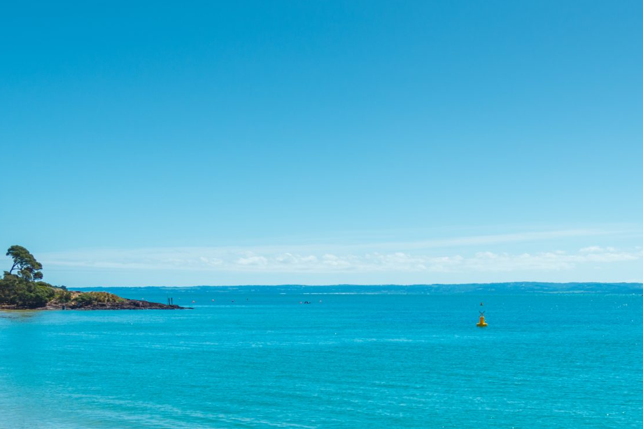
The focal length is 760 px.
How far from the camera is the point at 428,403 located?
36.0 metres

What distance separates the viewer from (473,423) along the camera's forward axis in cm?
3009

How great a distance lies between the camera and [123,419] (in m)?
31.1

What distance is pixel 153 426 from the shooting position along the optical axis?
96.9 feet

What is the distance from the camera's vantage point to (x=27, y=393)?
127ft
